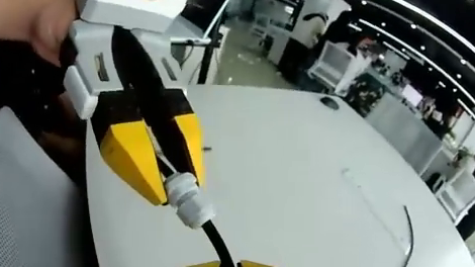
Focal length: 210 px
Any idea how wide the gland @ 191,200 is? I need it in centimetres. Digits only.
Answer: 1.7
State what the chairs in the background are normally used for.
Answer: They are used for sitting on.
Compute the real length of the gland @ 191,200. I need it in centimetres. Digits only.
Answer: 3.2
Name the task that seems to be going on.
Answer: Handling a cable with a white fitting
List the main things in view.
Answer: Yellow-tipped gripper, white plastic fitting, black cable, white table, computer mouse, office chairs, desks
